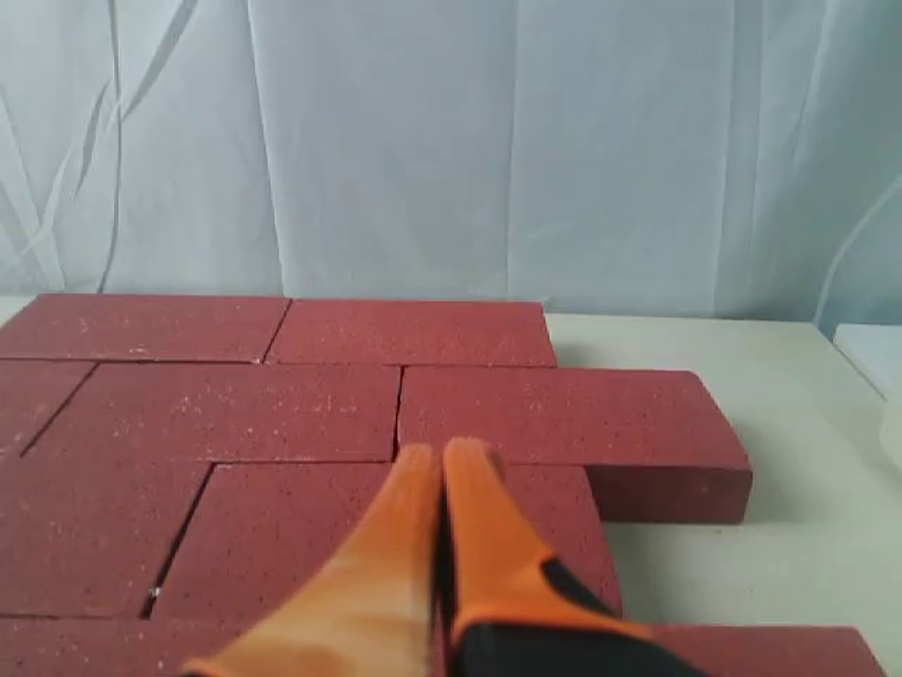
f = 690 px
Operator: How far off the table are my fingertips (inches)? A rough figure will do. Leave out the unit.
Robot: 10
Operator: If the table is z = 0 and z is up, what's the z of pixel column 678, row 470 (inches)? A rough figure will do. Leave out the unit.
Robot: 2
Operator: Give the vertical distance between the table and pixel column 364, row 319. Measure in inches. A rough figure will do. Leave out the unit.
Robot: 2
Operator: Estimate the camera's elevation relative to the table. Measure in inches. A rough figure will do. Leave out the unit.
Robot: 13
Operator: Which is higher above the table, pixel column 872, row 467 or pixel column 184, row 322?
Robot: pixel column 184, row 322
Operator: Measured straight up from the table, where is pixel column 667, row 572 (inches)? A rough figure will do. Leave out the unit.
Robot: 0
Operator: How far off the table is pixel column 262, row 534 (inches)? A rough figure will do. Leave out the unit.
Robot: 2
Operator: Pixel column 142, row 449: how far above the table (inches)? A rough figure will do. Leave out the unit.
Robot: 2
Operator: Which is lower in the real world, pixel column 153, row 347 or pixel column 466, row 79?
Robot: pixel column 153, row 347
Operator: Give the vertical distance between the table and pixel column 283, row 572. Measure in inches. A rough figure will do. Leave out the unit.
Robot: 2
